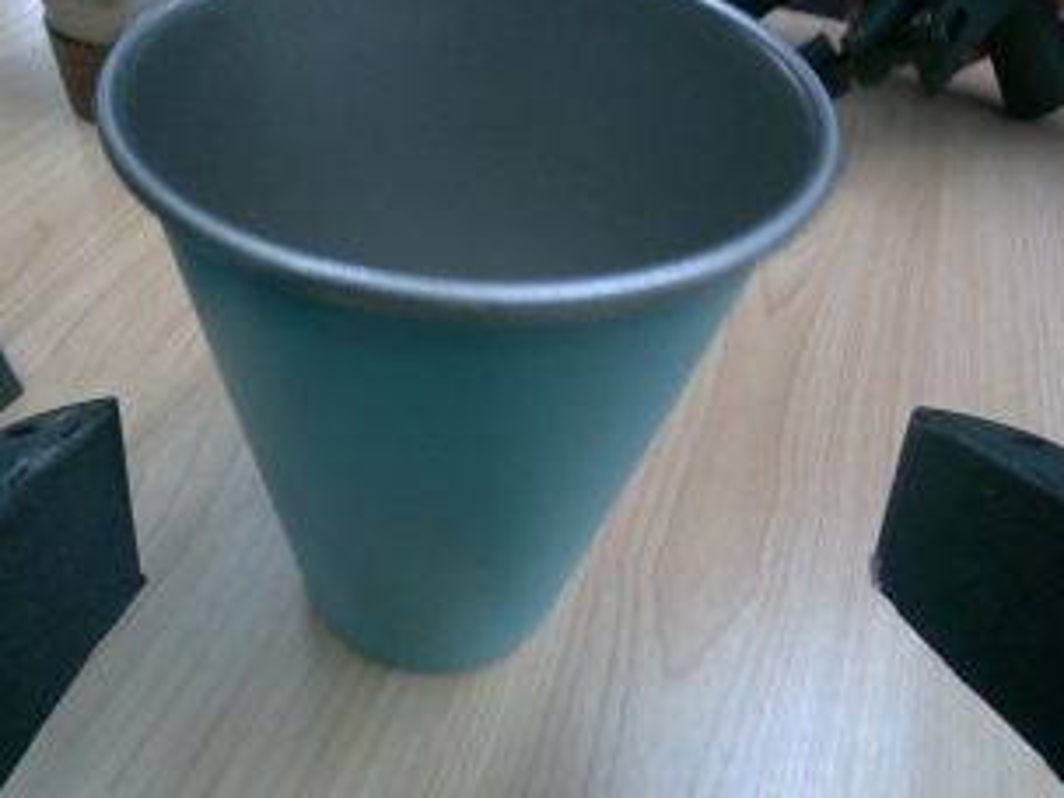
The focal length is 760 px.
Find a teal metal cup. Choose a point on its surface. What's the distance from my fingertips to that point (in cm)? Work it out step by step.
Where the fingertips would meet: pixel (498, 457), depth ≈ 11.4 cm
Teal metal cup: pixel (474, 180), depth ≈ 14.0 cm
Forward = object depth - fingertip depth = 14.0 - 11.4 = 2.6 cm
Right of the fingertips ≈ -0.2 cm
Down from the fingertips ≈ -4.9 cm
Straight-line distance = sqrt(forward^2 + right^2 + down^2) = sqrt(2.6^2 + (-0.2)^2 + (-4.9)^2) = 5.6 cm
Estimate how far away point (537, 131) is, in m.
0.13
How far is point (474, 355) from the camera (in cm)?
7.5
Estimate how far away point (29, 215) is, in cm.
25.3
